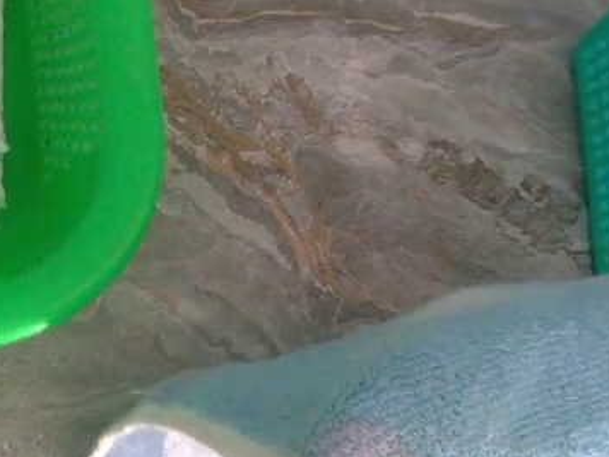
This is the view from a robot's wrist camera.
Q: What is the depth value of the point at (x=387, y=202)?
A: Approximately 14.6 inches.
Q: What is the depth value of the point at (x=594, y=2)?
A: Approximately 18.3 inches.
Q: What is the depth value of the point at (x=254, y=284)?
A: Approximately 13.1 inches.
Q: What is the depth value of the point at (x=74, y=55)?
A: Approximately 9.7 inches.
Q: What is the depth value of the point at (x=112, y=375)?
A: Approximately 11.6 inches.
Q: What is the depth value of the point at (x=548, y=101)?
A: Approximately 17.1 inches.
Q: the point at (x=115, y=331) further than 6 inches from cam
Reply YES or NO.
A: YES.
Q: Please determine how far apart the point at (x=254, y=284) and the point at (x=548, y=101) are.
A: Approximately 9.1 inches.
